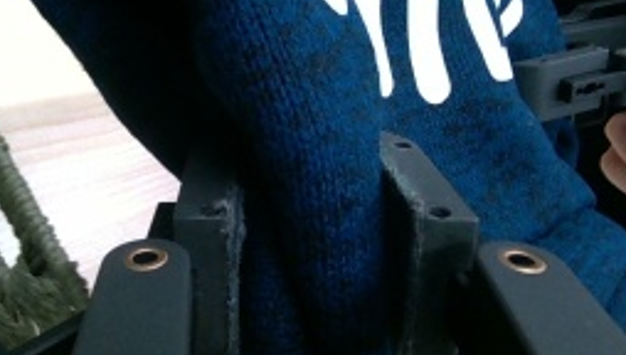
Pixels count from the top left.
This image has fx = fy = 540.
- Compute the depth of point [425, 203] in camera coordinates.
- Roughly 80 mm
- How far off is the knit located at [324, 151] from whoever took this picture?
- Roughly 82 mm
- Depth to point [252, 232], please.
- Roughly 90 mm
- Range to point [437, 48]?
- Roughly 163 mm
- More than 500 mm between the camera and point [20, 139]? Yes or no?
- No
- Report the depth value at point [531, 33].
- Roughly 218 mm
